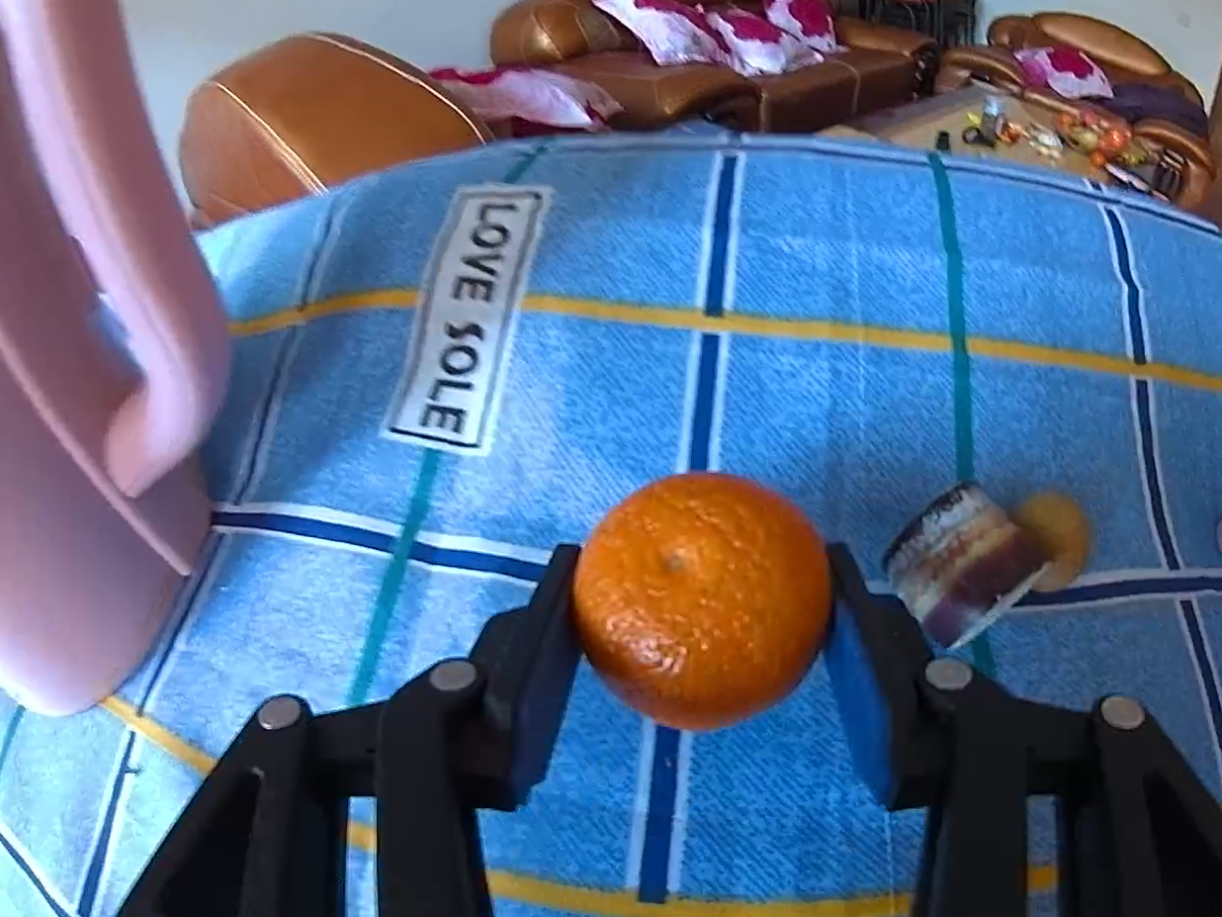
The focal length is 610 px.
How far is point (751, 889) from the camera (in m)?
0.10
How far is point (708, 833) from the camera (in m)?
0.10
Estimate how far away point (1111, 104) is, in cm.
227.9
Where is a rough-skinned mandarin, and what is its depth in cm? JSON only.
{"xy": [704, 601], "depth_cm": 9.0}
